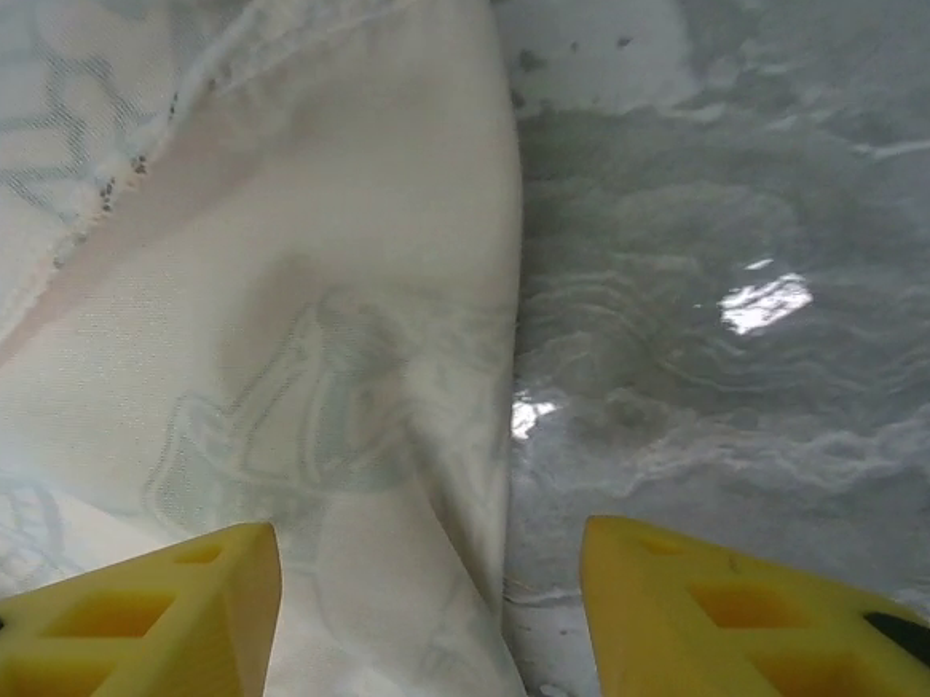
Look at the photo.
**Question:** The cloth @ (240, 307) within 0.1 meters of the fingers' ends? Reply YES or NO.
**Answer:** YES

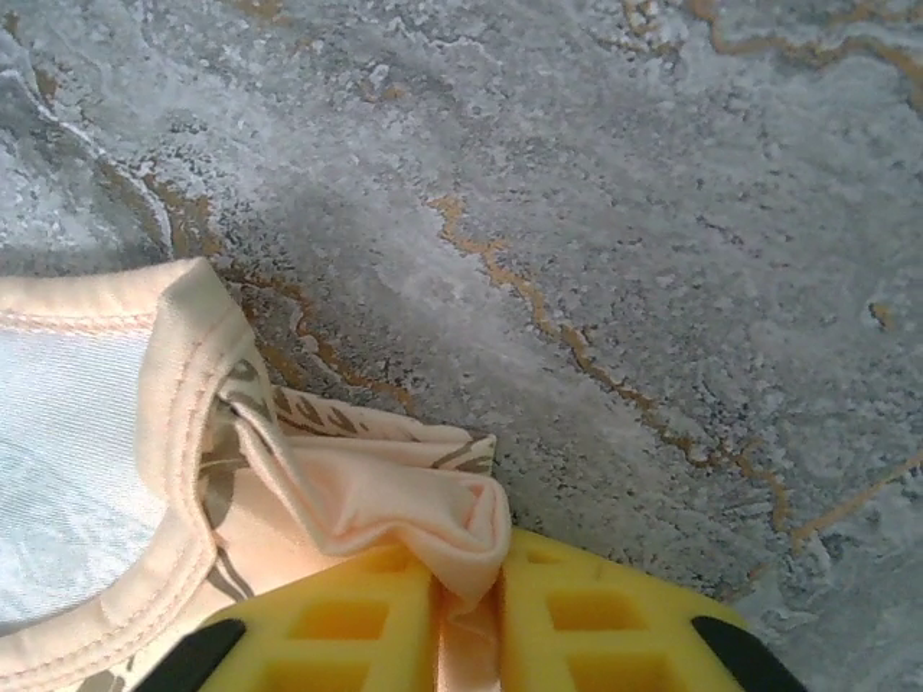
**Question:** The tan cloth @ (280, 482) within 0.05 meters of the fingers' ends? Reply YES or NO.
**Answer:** YES

